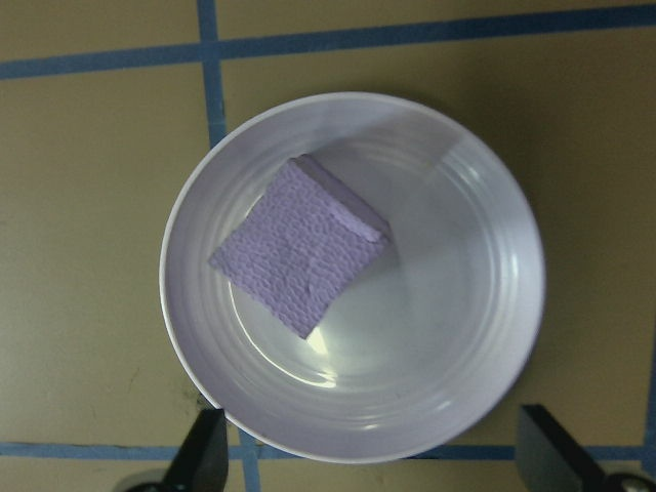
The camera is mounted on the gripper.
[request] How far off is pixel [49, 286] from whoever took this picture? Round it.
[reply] About 11 in from the camera.
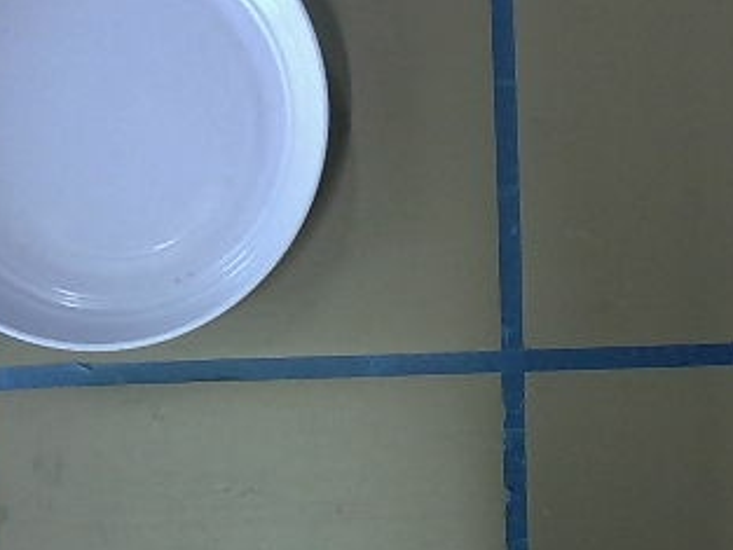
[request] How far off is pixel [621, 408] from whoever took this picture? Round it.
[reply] About 19 in from the camera.
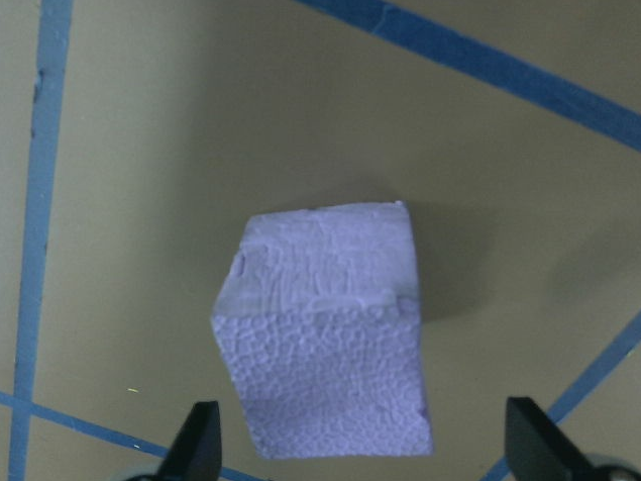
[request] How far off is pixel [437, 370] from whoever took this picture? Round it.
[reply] About 8 in from the camera.
